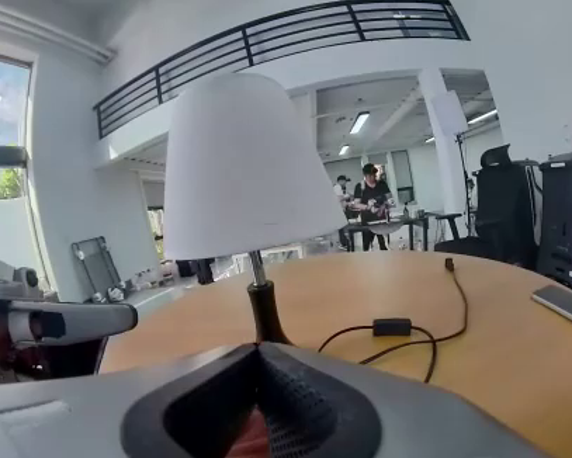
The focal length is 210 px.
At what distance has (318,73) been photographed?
2.25 metres

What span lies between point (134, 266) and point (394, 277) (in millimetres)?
4381

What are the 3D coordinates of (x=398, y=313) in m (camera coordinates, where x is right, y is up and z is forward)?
(0.206, -0.150, 0.347)

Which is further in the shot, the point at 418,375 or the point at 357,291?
the point at 357,291

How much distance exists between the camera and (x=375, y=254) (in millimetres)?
724

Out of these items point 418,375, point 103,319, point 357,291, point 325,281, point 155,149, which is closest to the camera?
point 103,319

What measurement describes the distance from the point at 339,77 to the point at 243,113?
276.1 cm

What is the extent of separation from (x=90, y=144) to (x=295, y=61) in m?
3.68

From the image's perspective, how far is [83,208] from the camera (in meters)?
2.57

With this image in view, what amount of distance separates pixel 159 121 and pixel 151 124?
0.17 m

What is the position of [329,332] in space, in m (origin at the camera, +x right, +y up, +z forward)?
(0.076, -0.173, 0.333)

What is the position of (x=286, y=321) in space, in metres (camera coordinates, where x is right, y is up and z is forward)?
(0.002, -0.181, 0.394)

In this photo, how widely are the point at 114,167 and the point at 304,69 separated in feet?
12.37

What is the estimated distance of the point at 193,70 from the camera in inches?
102.30

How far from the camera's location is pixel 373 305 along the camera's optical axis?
1.297 feet

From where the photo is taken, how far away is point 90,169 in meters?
2.75

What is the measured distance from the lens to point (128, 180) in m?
3.62

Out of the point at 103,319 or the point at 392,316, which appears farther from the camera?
the point at 392,316

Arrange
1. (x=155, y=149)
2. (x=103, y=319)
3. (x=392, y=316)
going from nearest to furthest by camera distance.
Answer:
(x=103, y=319) < (x=392, y=316) < (x=155, y=149)

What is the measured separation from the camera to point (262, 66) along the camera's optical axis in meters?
2.34

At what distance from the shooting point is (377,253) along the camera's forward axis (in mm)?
740

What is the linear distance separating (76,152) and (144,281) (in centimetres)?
270.4

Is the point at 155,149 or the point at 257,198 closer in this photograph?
the point at 257,198
